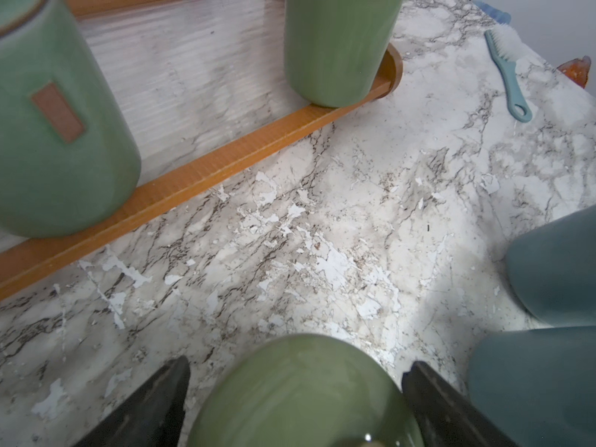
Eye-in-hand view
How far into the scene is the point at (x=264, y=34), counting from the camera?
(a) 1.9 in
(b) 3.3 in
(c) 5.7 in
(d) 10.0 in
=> d
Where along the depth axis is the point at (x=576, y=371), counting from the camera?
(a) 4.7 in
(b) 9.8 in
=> a
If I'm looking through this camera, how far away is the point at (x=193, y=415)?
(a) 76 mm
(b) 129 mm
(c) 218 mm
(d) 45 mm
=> b
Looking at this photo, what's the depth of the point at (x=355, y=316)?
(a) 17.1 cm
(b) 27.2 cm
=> a
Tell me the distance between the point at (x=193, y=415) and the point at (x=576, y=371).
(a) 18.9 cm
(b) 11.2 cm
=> a
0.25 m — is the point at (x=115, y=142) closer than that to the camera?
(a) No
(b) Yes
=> b
